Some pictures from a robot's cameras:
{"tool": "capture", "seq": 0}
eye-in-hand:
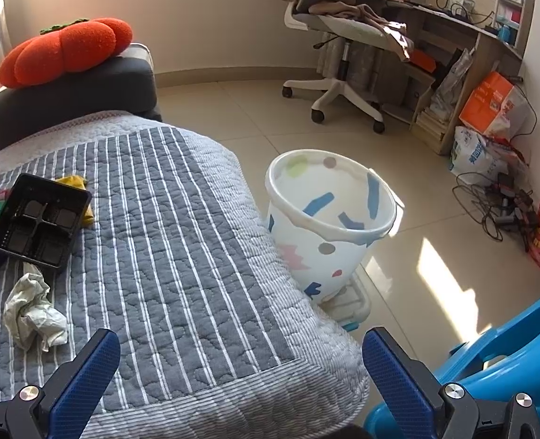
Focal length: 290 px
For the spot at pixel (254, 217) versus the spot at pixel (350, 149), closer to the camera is the spot at pixel (254, 217).
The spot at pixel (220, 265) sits 12.6 in from the camera.
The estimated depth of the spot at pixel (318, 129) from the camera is 48.9 in.
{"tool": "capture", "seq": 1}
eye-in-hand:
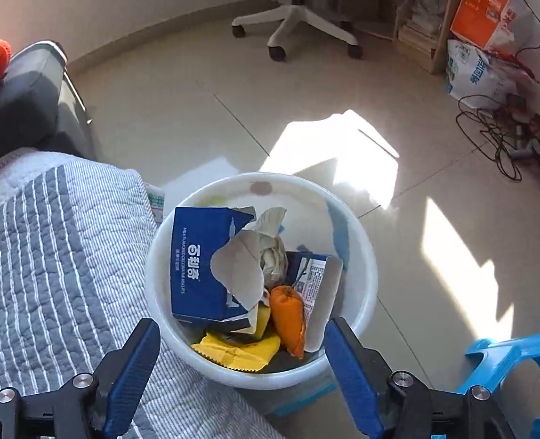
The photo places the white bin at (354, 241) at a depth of 9.8 in.
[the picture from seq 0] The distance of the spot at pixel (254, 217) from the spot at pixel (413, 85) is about 71.1 in.
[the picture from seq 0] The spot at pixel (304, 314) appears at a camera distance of 11.5 in.
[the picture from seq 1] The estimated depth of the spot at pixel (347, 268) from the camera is 10.6 in.
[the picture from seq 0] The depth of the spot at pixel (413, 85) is 63.5 in.
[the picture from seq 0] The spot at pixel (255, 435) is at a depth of 8.9 in.
